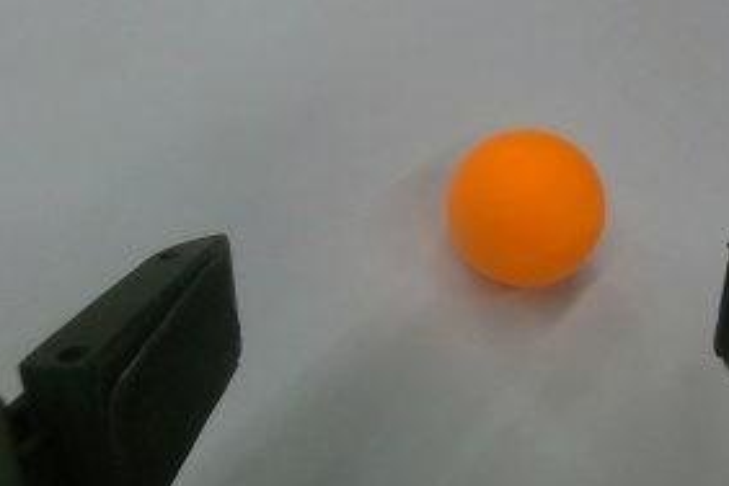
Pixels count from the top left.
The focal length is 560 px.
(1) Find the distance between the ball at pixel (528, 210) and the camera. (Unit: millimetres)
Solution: Somewhere near 128mm.
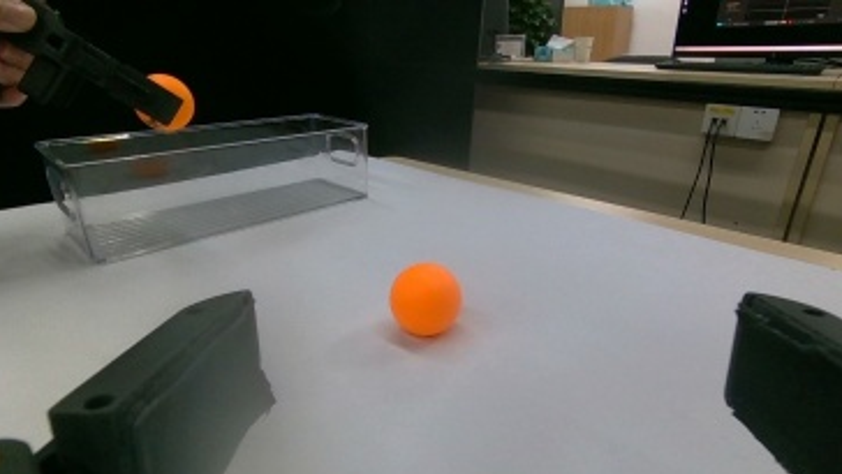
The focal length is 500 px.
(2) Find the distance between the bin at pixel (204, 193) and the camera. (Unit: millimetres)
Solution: Somewhere near 396mm.
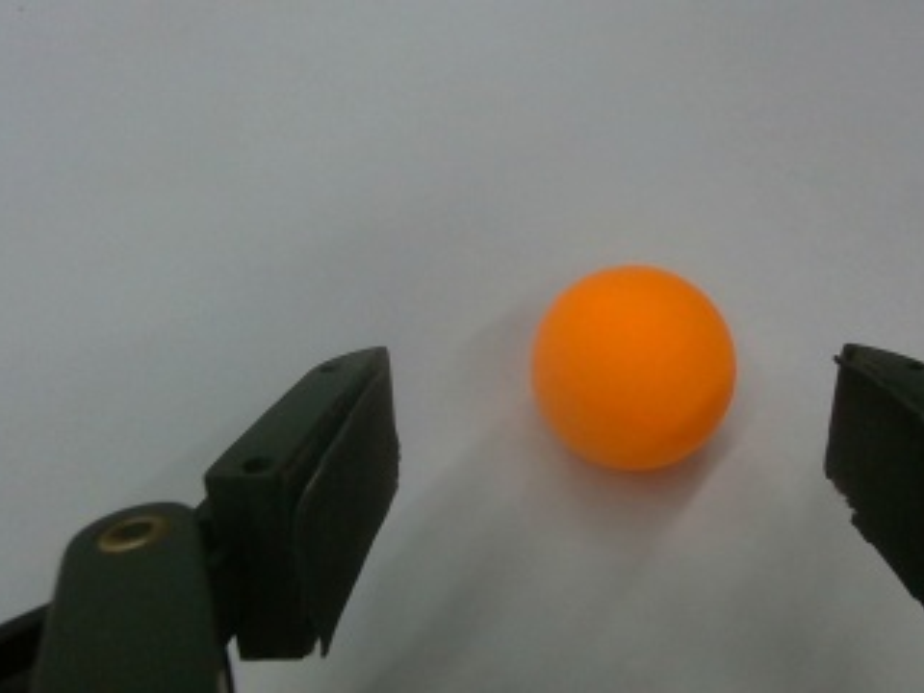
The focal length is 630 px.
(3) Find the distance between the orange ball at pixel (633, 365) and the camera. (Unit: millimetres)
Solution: Somewhere near 108mm.
